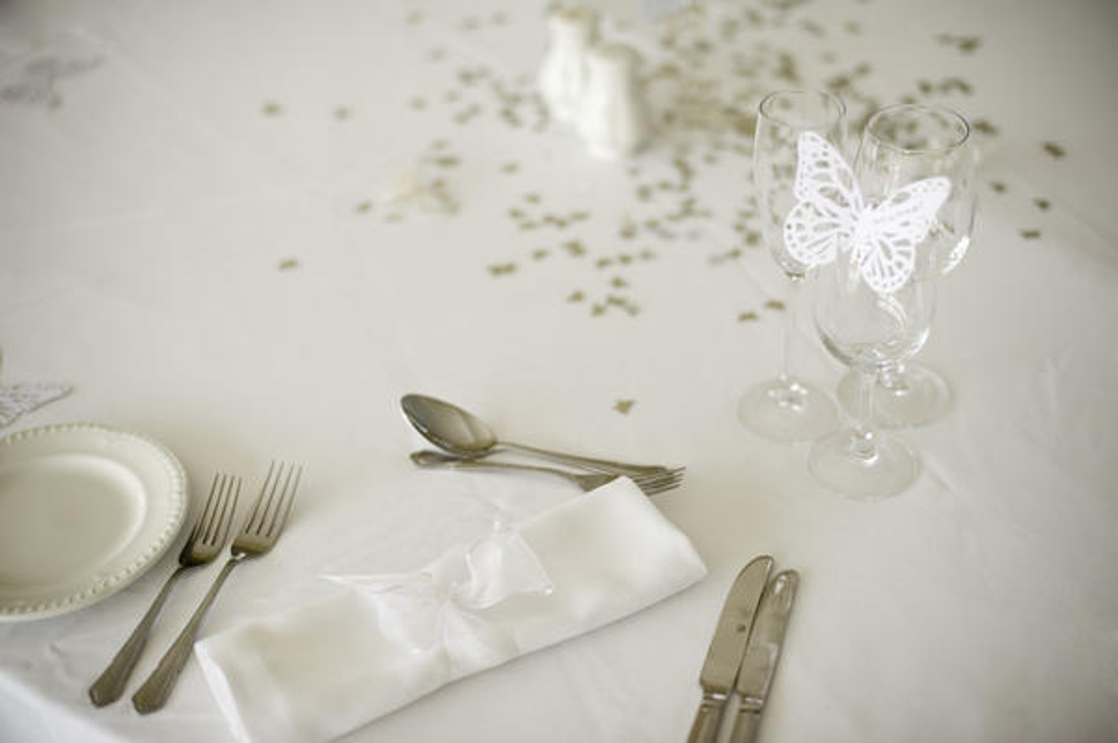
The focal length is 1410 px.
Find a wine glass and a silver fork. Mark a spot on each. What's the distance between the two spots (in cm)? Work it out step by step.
Wine glass: at (776, 200), depth ≈ 85.4 cm
Silver fork: at (574, 477), depth ≈ 87.3 cm
Offset in the image plane ≈ 20.8 cm
Depth offset = 87.3 − 85.4 = 1.9 cm
Straight-line distance = √(offset in the image plane² + depth offset²) = √(20.8² + 1.9²) = 20.9 cm
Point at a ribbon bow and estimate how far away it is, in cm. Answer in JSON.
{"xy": [457, 598], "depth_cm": 77.1}
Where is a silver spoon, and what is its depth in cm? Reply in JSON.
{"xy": [485, 440], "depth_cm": 89.8}
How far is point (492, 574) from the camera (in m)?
0.77
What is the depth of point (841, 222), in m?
0.79
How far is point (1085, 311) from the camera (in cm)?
97.6
